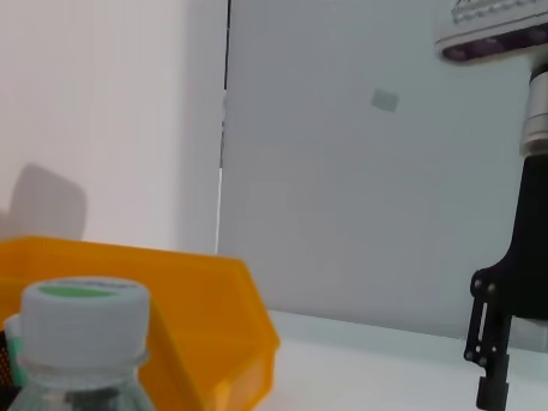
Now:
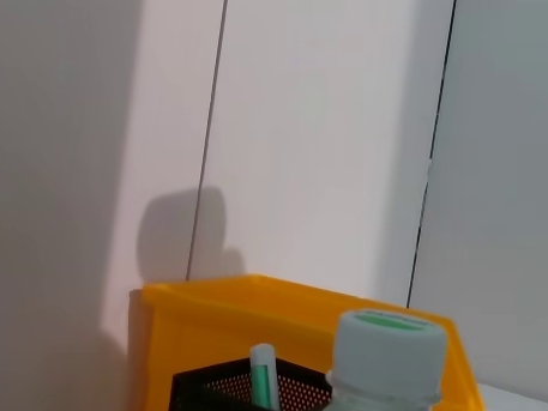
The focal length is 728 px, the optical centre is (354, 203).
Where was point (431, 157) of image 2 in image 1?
[226, 88]
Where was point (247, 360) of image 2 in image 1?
[2, 333]
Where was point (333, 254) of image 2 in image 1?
[124, 203]
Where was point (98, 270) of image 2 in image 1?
out of view
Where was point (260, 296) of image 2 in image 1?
[37, 257]
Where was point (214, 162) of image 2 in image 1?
out of view
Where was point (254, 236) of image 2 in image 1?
[23, 194]
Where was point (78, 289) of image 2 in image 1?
out of view
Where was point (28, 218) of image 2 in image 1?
out of view
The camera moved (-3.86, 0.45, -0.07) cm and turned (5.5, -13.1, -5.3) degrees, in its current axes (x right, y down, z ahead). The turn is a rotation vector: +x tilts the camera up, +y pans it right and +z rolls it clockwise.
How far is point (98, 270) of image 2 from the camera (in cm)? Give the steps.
Match in image 1: out of view, so can't triangulate
Depth by eye: about 49.0 cm
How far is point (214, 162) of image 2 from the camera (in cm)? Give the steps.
Match in image 1: out of view, so can't triangulate
Depth by eye: about 57.1 cm
